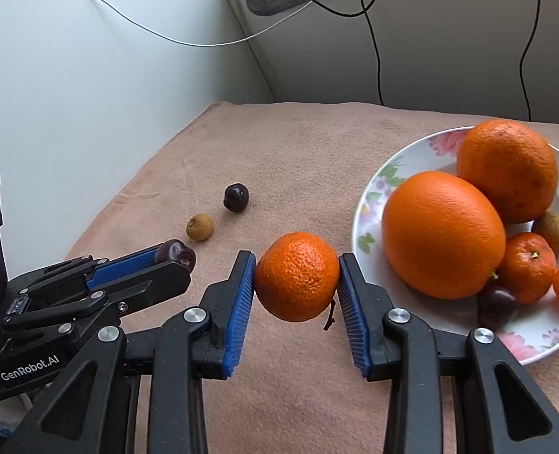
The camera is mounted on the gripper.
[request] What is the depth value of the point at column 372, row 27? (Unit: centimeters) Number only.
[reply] 33.4
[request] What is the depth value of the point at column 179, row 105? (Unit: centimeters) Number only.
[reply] 44.2
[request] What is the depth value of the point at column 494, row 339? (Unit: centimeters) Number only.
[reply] 6.3
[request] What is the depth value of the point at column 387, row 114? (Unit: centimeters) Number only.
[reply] 28.3
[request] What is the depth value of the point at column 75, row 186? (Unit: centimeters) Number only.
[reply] 34.5
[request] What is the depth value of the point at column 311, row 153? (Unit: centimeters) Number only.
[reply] 29.1
